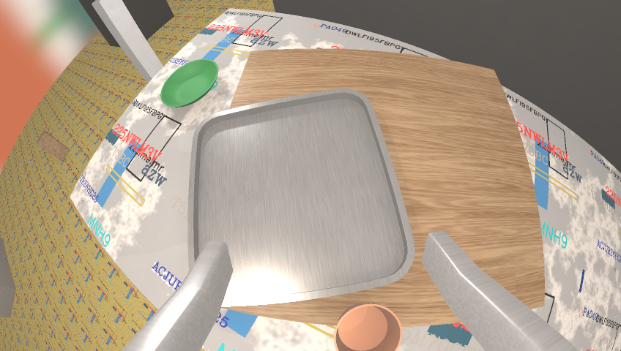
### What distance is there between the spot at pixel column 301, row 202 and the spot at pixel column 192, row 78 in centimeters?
29.9 cm

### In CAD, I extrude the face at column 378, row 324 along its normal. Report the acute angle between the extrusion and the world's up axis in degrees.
0°

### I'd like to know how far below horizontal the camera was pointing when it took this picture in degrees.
65°

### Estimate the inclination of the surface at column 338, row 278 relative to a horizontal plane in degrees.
0°

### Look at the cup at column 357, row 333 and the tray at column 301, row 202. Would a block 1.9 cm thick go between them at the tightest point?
no

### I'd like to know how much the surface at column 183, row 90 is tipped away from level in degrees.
1°

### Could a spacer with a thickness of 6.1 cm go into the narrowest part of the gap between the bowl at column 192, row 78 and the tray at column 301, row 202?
no

